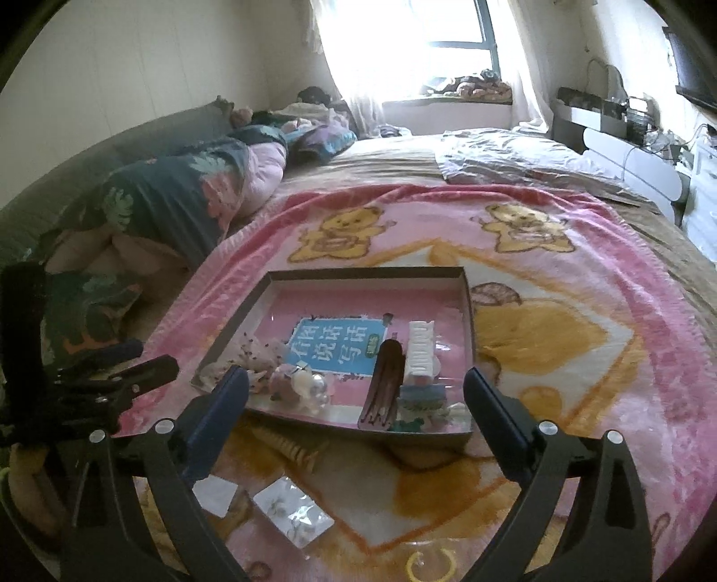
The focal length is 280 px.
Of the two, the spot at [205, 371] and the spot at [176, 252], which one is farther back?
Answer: The spot at [176, 252].
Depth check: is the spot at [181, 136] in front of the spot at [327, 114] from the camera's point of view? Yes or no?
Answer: Yes.
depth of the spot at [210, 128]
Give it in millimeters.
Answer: 1459 millimeters.
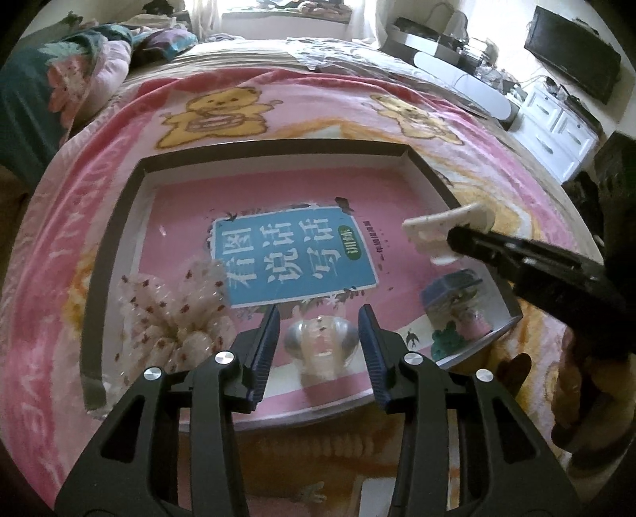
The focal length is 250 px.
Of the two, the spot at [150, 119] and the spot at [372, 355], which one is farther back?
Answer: The spot at [150, 119].
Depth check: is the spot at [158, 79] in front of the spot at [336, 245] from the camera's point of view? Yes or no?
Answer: No.
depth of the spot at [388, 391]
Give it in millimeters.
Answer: 66 millimeters.
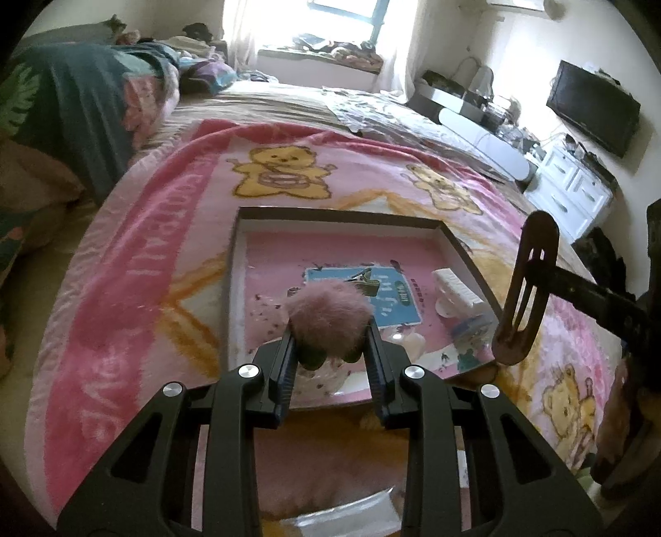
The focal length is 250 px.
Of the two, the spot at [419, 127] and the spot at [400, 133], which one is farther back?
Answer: The spot at [419, 127].
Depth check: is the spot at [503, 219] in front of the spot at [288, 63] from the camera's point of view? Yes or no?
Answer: Yes.
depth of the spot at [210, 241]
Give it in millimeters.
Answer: 289 millimeters.
